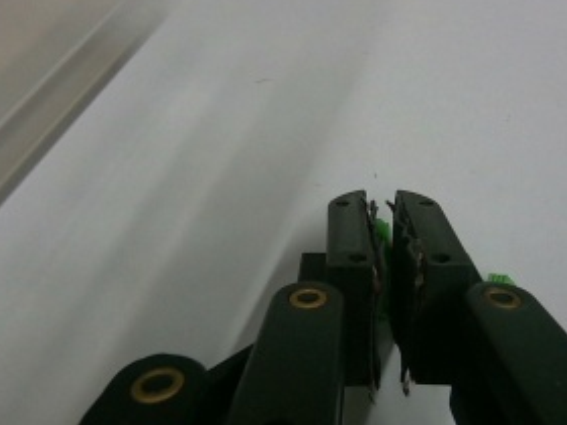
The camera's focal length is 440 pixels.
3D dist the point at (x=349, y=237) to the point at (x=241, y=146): 0.056 m
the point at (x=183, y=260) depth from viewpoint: 0.110 m
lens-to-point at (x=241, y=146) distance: 0.126 m
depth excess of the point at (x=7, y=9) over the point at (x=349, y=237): 0.067 m
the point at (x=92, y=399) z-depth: 0.096 m
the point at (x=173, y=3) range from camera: 0.152 m
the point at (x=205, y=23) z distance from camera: 0.148 m
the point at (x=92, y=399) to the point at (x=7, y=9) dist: 0.123 m
